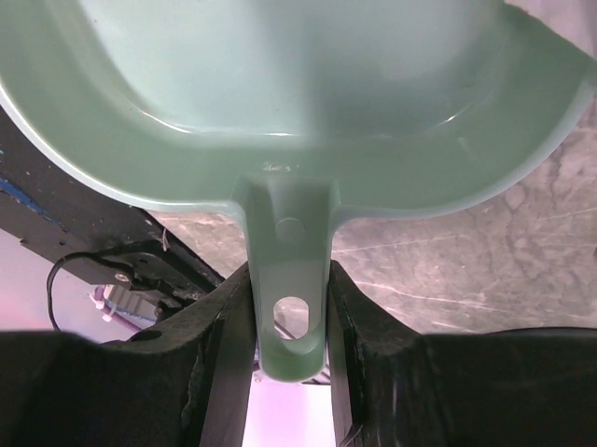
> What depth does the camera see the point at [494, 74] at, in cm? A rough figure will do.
11
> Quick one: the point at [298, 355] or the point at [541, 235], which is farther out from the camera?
point at [541, 235]
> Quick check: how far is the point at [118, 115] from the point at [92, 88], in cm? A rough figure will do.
1
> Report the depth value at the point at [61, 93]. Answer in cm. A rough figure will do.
11
